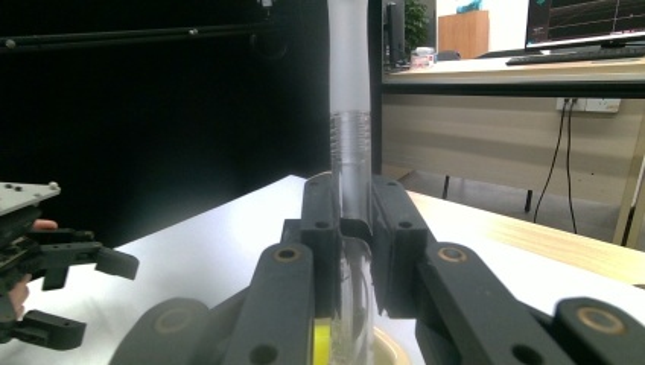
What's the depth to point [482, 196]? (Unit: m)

approx. 1.672 meters

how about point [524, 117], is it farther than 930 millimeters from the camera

yep

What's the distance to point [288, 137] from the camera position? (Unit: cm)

approx. 131.4 centimeters

